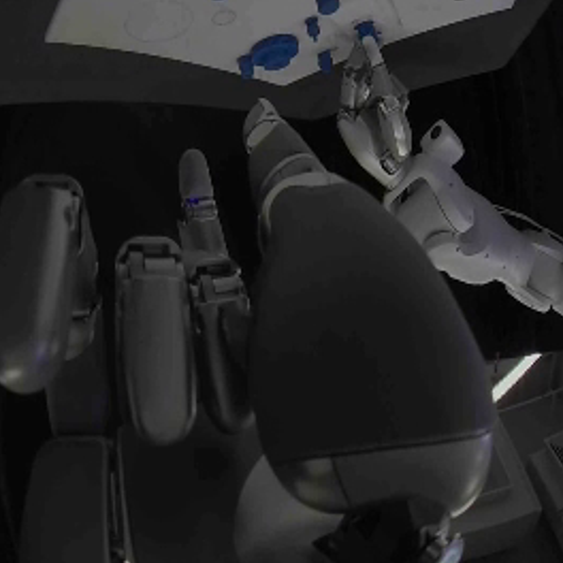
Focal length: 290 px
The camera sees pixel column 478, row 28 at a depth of thirty-two centimetres.
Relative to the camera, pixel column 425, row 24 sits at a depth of twenty-nine centimetres.
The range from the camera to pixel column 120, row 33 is eighteen centimetres.
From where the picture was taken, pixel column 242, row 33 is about twenty-five centimetres away.
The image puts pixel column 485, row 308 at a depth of one hundred fifty-four centimetres.
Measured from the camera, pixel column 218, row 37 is twenty-five centimetres away.
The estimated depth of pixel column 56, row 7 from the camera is thirteen centimetres.
